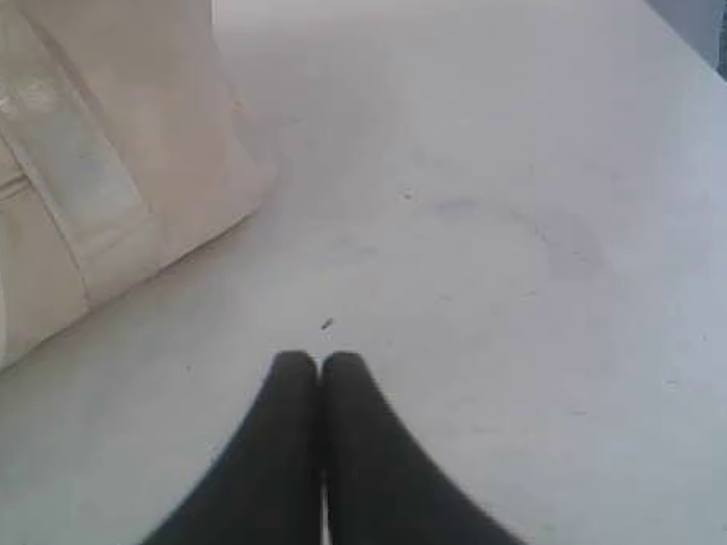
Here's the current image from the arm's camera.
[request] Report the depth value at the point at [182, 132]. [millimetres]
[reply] 369
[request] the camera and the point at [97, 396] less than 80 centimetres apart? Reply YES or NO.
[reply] YES
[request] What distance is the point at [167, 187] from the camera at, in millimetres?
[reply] 367
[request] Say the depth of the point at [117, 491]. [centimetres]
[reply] 29.3
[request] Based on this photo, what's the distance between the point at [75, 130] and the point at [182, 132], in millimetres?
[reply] 60
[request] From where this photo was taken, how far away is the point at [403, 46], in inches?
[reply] 23.0
